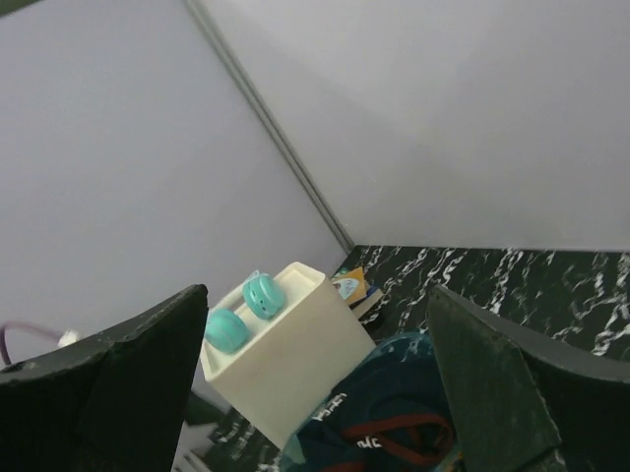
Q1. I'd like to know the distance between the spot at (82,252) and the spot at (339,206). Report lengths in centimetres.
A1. ~68.7cm

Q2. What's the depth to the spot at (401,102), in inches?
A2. ~31.5in

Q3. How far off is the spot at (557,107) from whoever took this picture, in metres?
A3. ~0.634m

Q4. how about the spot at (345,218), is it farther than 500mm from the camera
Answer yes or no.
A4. yes

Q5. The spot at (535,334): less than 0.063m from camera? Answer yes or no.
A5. no

